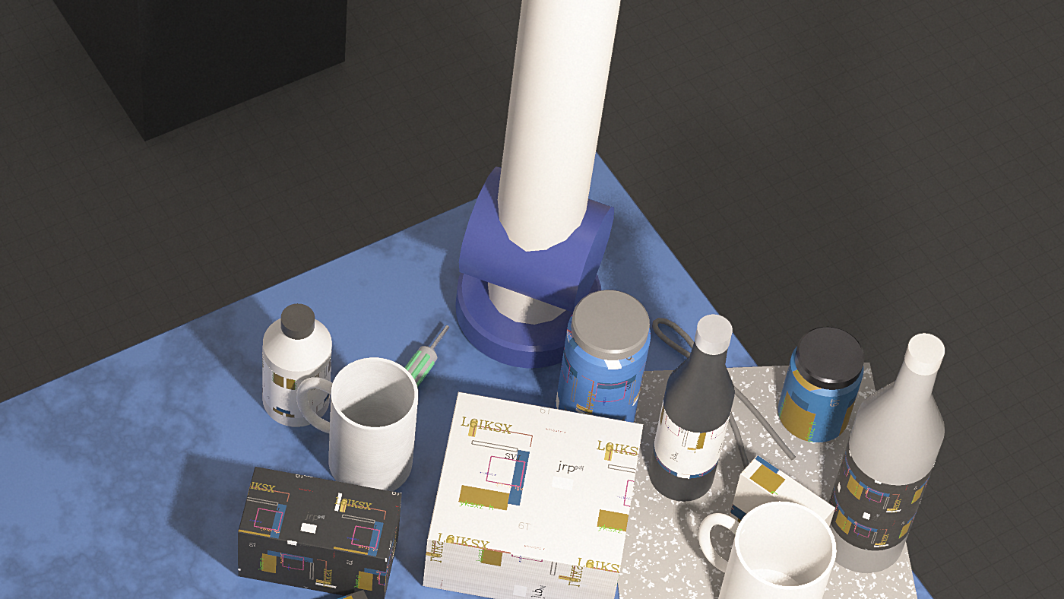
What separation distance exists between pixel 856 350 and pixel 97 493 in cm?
69.2

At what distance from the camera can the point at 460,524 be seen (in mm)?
2427

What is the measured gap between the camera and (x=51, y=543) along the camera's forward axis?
2.480 metres

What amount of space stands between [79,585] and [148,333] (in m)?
1.062

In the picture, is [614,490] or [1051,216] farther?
[1051,216]

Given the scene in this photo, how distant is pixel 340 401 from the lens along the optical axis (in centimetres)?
251.0

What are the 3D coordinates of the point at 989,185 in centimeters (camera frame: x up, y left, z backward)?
(15.2, -60.6, -374.1)

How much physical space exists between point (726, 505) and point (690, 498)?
0.034 m

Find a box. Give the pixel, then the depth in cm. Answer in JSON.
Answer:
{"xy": [531, 502], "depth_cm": 244.6}

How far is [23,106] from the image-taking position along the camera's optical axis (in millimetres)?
3688

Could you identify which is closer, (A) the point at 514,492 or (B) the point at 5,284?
(A) the point at 514,492

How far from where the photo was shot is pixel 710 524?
8.024ft

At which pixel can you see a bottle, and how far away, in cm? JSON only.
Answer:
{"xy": [888, 463], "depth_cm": 238.0}

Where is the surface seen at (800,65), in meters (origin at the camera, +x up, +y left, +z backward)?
(0.318, -0.365, -3.835)

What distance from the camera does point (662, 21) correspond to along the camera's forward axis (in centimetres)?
386.2

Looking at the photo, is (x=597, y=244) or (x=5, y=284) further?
(x=5, y=284)

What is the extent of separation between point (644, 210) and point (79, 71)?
30.27 inches

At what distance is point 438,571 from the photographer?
245.7 centimetres

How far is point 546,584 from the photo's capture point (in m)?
2.447
